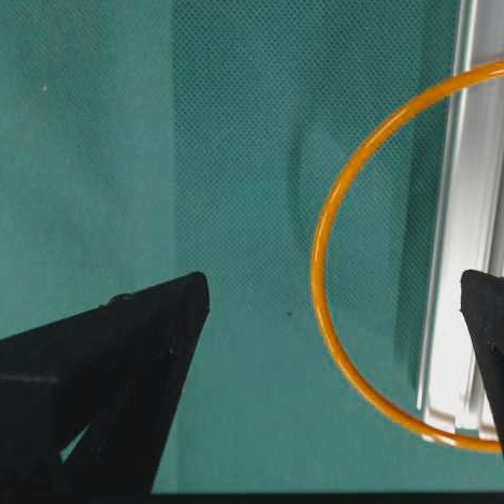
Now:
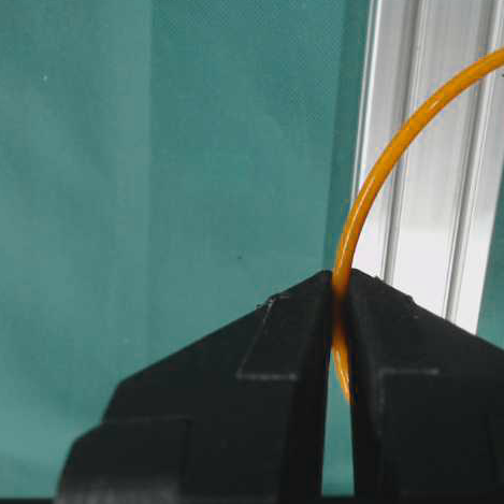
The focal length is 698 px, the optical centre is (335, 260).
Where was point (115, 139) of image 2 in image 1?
[131, 164]
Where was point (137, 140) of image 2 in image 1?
[158, 165]
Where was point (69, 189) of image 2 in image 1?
[77, 227]
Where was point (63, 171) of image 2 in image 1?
[69, 204]
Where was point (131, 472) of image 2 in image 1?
on the gripper
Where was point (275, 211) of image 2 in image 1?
[335, 256]
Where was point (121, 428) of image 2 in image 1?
on the gripper
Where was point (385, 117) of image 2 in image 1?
[483, 135]
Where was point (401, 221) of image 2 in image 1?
hidden
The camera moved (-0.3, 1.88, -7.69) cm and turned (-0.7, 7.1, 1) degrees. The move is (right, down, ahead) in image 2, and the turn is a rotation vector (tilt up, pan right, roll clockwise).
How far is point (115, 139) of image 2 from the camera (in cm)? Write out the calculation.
Match in image 1: (131, 164)
Lens distortion: small
Corrected for the turn = (131, 164) rotated by (0.7, -7.1, -1) degrees = (31, 155)
Disparity in x = 31 - 115 = -84 px
Pixels from centre = 31 - 335 = -304 px
Depth = (focal length * move right - pixels from centre * move ahead) / disparity = (698 * (-0.3) - (-304) * (-7.69)) / (-84) = (-209.4 - 2337.76) / (-84) = -2547.16 / (-84) = 30.3 cm
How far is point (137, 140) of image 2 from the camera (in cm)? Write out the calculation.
Match in image 1: (158, 165)
Lens distortion: small
Corrected for the turn = (158, 165) rotated by (0.7, -7.1, -1) degrees = (60, 156)
Disparity in x = 60 - 137 = -77 px
Pixels from centre = 60 - 335 = -275 px
Depth = (focal length * move right - pixels from centre * move ahead) / disparity = (698 * (-0.3) - (-275) * (-7.69)) / (-77) = (-209.4 - 2114.75) / (-77) = -2324.15 / (-77) = 30.2 cm
